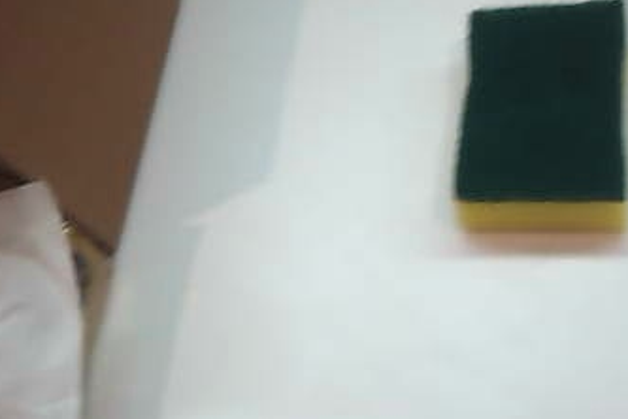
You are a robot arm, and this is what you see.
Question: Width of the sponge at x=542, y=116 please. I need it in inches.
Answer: 2.6 inches

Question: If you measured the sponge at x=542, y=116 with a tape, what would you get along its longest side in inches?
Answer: 4.2 inches

